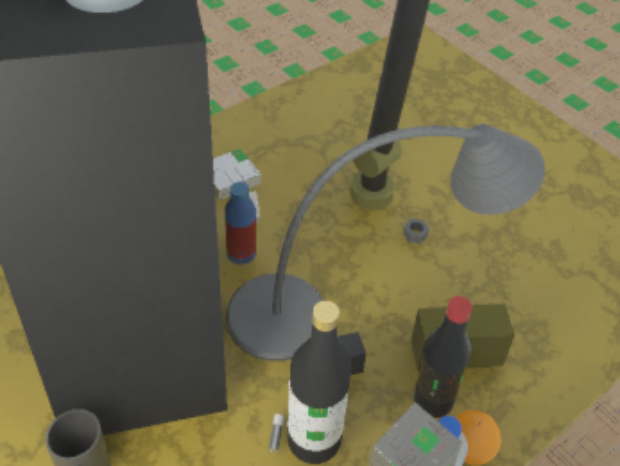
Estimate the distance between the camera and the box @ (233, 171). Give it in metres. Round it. Maybe 1.4m.
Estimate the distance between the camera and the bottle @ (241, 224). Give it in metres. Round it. Maybe 1.3m.
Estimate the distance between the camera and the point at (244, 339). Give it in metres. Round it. Maybe 1.2m.
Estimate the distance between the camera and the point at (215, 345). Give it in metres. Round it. Maybe 1.0m.
